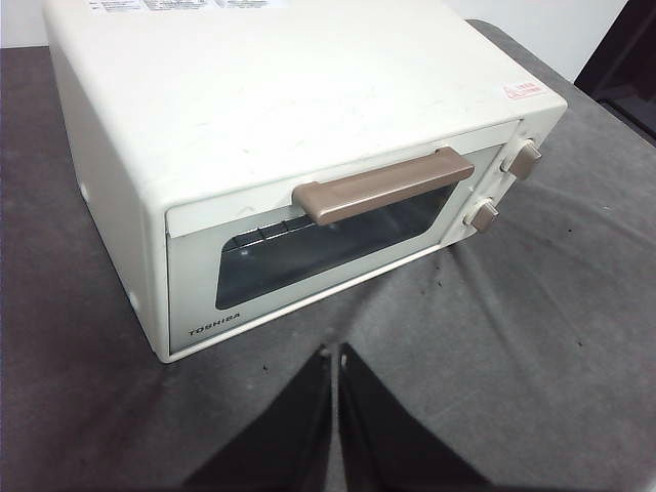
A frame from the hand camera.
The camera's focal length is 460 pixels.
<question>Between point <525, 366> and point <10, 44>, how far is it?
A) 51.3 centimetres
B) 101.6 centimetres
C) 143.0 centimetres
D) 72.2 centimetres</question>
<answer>D)</answer>
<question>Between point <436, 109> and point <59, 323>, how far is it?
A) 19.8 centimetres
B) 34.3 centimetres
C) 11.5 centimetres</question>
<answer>B)</answer>
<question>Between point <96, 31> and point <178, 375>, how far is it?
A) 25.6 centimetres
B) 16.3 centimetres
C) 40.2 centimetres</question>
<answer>A)</answer>
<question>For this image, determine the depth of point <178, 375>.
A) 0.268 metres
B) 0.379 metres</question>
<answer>B)</answer>
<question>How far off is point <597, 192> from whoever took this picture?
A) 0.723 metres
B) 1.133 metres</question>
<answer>A)</answer>
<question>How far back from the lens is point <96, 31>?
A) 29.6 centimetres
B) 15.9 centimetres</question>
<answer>A)</answer>
